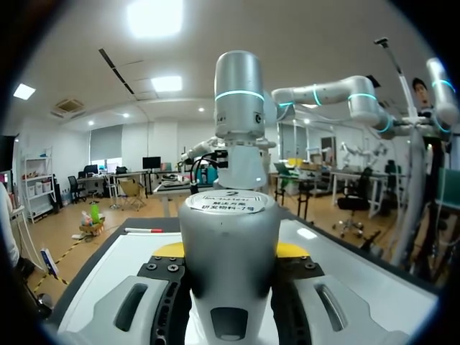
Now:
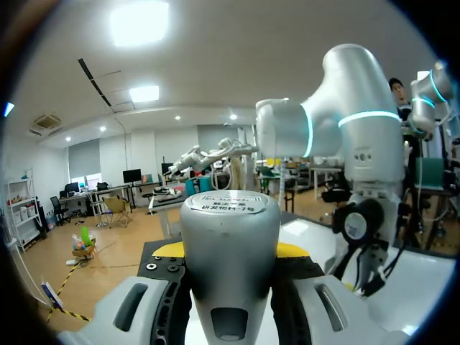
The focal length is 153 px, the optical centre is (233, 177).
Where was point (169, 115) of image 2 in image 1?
[193, 106]
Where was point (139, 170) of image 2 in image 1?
[158, 158]
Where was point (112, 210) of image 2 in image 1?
[127, 193]
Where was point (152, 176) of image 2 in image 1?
[171, 164]
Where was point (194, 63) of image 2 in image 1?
[215, 55]
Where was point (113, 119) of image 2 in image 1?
[137, 107]
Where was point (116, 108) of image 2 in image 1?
[139, 97]
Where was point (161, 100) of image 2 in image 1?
[184, 91]
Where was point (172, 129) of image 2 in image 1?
[196, 120]
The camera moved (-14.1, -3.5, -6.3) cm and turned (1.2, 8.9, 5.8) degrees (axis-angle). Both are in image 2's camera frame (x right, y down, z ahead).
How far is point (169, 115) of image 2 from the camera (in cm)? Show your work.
Same point in image 1: (193, 106)
Lens distortion: too large to triangulate
Depth ≈ 363.0 cm
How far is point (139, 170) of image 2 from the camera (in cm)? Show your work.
Same point in image 1: (158, 158)
Lens distortion: too large to triangulate
Depth ≈ 388.6 cm
